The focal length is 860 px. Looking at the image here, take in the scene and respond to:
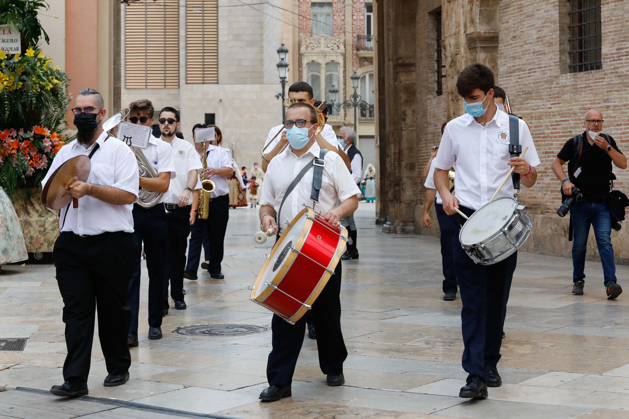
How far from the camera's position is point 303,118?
5832 mm

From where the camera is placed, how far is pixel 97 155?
578 centimetres

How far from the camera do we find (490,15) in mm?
16188

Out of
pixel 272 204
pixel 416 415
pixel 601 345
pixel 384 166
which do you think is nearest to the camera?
pixel 416 415

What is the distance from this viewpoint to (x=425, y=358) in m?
6.58

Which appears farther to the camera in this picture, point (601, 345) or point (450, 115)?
point (450, 115)

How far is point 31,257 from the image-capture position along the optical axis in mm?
13891

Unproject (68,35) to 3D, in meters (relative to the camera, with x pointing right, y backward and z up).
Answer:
(-4.50, -15.71, 3.19)

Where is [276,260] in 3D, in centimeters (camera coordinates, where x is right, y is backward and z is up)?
(-24, -544, -32)

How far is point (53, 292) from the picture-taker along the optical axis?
34.4ft

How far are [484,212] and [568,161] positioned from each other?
5163 mm

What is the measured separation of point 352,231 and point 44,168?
196 inches

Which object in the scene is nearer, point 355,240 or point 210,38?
point 355,240

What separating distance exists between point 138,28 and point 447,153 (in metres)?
46.7

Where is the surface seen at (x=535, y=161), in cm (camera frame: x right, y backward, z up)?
(146, -569, 32)

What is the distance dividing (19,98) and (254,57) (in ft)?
121

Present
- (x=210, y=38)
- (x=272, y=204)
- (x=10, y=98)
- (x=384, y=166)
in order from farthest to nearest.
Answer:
1. (x=210, y=38)
2. (x=384, y=166)
3. (x=10, y=98)
4. (x=272, y=204)

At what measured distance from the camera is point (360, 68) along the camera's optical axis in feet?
171

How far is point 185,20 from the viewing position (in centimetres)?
4953

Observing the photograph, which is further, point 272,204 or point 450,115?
point 450,115

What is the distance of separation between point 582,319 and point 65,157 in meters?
5.12

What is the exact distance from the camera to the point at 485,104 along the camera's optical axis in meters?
5.47

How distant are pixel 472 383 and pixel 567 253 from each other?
9.62 meters
